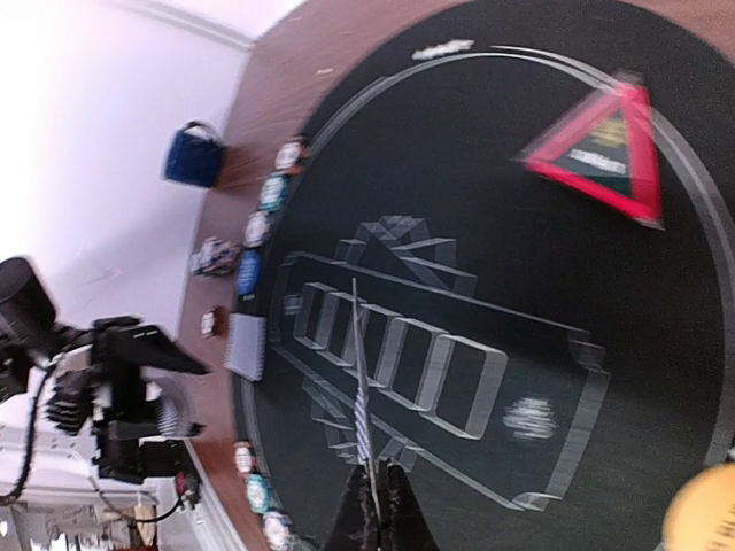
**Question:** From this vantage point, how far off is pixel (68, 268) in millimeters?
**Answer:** 568

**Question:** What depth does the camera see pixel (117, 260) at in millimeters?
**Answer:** 623

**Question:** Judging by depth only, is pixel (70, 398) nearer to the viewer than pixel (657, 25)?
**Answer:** Nope.

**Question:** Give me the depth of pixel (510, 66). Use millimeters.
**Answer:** 190

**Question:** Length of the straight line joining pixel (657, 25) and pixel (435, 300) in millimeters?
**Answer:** 185

